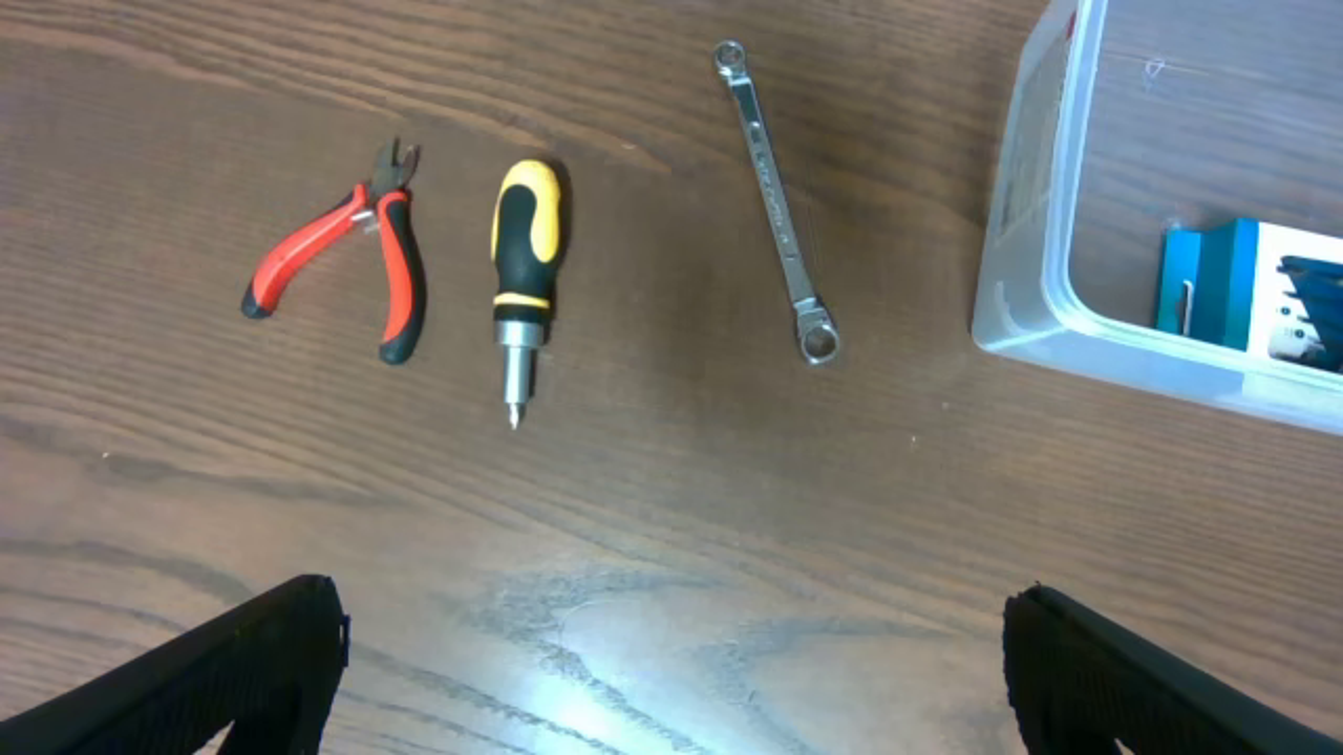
What's the yellow-and-black screwdriver at (525,244)'s width?
2.4 centimeters
I need the length of the yellow-and-black screwdriver at (525,244).
10.9 centimeters
Taking depth into account, what's the distance between the slim metal wrench at (819,336) and the yellow-and-black screwdriver at (525,244)?
13.9 centimeters
